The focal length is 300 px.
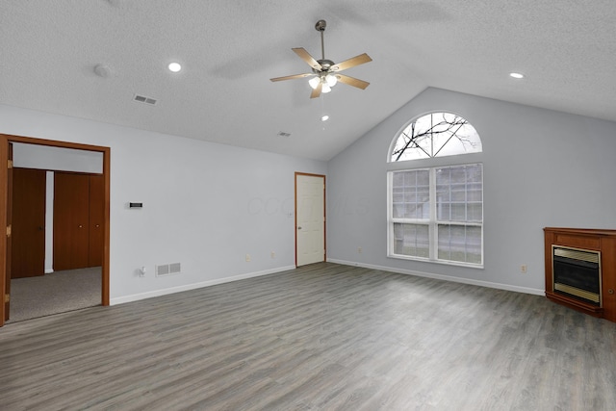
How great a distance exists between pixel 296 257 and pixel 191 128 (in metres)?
3.55

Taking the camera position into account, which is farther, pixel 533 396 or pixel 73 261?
pixel 73 261

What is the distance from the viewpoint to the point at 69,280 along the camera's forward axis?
563 cm

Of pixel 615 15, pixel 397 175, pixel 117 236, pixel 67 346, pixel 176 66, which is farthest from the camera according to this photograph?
pixel 397 175

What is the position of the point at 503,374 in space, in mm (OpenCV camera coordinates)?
(1589, 1374, 2398)

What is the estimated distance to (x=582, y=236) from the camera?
12.7 feet

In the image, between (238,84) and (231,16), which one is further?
(238,84)

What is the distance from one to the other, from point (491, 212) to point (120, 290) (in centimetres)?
597

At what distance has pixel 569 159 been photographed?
14.2 ft

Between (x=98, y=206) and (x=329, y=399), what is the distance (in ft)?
24.0

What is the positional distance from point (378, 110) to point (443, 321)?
405 centimetres

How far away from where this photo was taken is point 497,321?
355 cm

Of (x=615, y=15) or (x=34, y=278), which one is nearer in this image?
(x=615, y=15)

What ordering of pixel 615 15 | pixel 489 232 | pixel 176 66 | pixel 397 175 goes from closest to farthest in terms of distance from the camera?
1. pixel 615 15
2. pixel 176 66
3. pixel 489 232
4. pixel 397 175

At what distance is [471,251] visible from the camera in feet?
17.5

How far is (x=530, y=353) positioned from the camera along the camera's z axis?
2740 mm

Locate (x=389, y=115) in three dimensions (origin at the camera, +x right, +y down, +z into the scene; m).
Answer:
(1.73, -1.91, 6.30)

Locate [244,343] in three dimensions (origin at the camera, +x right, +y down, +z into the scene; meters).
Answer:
(-0.64, 1.40, 3.00)

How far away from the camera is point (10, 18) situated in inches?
102

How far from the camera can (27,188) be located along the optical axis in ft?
19.8

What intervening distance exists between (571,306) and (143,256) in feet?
19.9

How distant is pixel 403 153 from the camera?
244 inches

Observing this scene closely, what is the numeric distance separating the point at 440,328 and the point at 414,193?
3269mm
